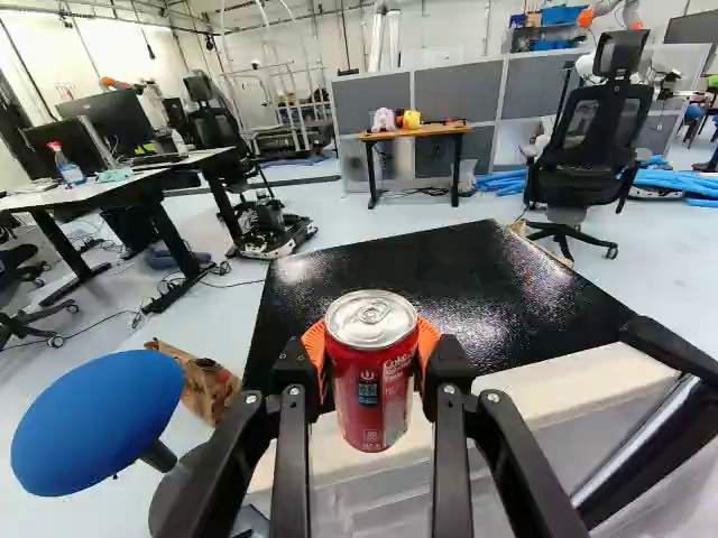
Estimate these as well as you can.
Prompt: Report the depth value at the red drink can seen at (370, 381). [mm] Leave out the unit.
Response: 156

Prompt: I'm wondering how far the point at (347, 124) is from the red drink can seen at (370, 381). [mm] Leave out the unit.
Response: 3214

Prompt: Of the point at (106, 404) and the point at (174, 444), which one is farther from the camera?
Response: point at (174, 444)

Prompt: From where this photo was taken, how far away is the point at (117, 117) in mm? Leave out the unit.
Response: 1596

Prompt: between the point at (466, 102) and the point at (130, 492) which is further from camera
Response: point at (466, 102)

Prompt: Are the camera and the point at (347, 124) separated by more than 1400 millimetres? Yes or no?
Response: Yes

